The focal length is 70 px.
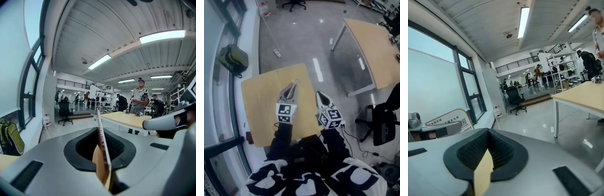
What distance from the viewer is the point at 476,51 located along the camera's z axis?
214.1 centimetres

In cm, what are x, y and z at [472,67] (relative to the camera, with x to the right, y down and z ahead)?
(-117.8, -112.9, 222.4)

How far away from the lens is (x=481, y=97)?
2384 mm

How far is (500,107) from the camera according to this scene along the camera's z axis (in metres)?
2.416

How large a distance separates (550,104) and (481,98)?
99.18 inches

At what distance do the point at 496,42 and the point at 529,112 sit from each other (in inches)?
113.62

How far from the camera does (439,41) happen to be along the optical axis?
0.795 metres

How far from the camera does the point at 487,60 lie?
3.286 meters

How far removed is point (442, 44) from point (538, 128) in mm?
2936

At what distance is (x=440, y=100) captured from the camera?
0.795m

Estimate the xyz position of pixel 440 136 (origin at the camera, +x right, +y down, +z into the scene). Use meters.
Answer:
(-0.138, 0.091, 0.101)

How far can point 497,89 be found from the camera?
92.78 inches

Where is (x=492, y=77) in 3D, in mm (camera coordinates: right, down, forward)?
(-439, -697, 2318)

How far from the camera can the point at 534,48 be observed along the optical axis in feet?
10.377

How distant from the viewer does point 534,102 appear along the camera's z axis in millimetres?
2994

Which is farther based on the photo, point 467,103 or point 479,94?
point 479,94

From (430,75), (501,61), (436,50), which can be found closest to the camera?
(430,75)

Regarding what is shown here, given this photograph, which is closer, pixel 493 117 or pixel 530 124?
pixel 530 124

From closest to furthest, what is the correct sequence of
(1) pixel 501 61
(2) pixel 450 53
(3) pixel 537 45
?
(2) pixel 450 53
(3) pixel 537 45
(1) pixel 501 61

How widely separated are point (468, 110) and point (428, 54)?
4.747ft

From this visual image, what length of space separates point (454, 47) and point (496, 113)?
2.359 meters

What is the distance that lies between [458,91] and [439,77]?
0.515 meters
